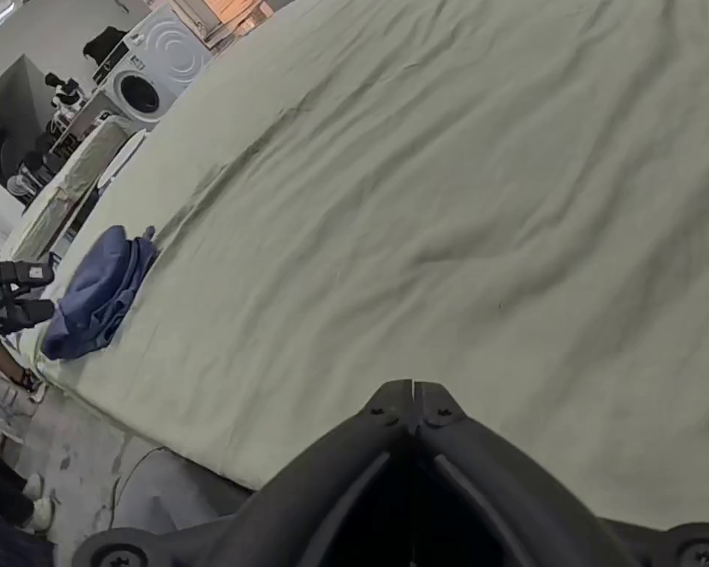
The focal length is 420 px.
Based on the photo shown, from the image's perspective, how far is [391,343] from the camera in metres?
0.226

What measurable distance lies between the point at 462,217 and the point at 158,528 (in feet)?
0.912

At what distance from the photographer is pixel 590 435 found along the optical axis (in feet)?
0.471

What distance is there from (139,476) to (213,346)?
11.8 centimetres

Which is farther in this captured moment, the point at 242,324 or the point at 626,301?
the point at 242,324

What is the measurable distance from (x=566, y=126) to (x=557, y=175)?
0.131 feet

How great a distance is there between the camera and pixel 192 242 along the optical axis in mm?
455

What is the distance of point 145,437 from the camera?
1.076ft

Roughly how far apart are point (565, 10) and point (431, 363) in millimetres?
316

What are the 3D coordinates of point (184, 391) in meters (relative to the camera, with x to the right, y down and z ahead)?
(-0.133, 0.088, 0.316)

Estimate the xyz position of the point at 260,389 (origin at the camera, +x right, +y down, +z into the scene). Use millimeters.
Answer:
(-61, 69, 269)

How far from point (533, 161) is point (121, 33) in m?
3.403

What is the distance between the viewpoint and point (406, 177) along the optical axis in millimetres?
291

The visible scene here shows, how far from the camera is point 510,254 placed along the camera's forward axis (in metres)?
0.207

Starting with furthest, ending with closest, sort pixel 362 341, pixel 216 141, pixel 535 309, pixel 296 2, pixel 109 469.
pixel 109 469, pixel 296 2, pixel 216 141, pixel 362 341, pixel 535 309

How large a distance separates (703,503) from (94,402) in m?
0.518

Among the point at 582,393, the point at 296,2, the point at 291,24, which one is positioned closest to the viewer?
the point at 582,393

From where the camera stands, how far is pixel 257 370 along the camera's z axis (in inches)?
10.95

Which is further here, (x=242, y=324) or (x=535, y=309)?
(x=242, y=324)

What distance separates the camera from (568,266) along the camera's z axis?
7.23 inches

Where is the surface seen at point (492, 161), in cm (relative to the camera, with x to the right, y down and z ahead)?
(8.6, -7.5, 24.7)

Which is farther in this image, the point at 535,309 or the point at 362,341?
the point at 362,341

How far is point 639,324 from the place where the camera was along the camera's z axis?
150 mm
